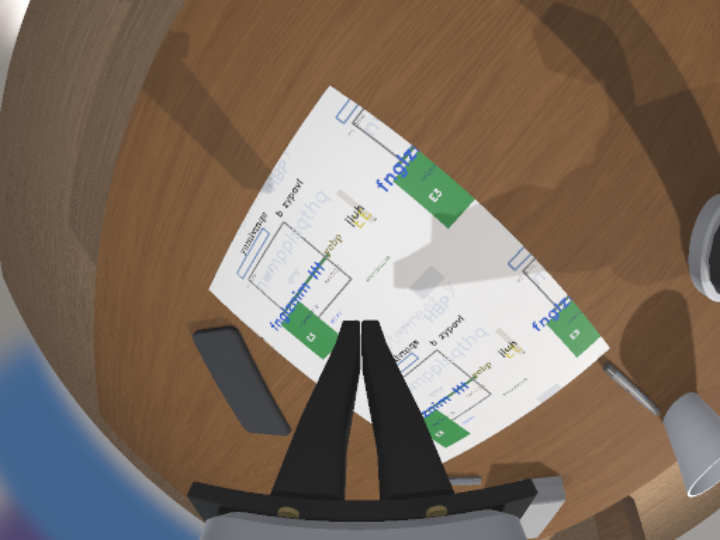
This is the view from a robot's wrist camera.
**On which side, left or right, of the fingers is the hex key?**
right

**On which side, left or right, of the fingers is the phone?**
left

**On which side, left or right, of the fingers is the sheet of paper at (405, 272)?**
right

**On which side, left or right, of the fingers is the pen?**
right

**On which side, left or right, of the fingers is the point at (653, 214)?**
right

